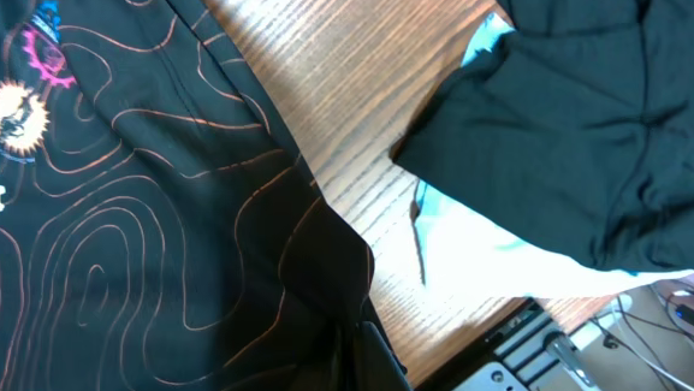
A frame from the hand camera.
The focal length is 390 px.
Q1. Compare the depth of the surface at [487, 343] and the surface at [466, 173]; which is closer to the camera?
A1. surface at [466, 173]

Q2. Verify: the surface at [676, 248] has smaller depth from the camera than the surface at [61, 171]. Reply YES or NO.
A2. NO

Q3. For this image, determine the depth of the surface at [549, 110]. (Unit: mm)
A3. 242

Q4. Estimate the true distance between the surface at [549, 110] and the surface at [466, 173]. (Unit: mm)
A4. 63

